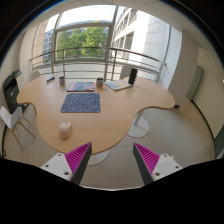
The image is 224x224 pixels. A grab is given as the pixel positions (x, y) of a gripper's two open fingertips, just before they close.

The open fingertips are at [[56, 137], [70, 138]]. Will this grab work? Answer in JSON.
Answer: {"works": false, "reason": "slips"}

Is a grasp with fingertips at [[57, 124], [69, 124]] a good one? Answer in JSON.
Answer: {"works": false, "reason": "finger_hits_object"}

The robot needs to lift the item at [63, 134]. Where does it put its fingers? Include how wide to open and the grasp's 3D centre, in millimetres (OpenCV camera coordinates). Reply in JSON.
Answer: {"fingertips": [[58, 129], [71, 130]], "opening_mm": 86, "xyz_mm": [-270, 107, 444]}

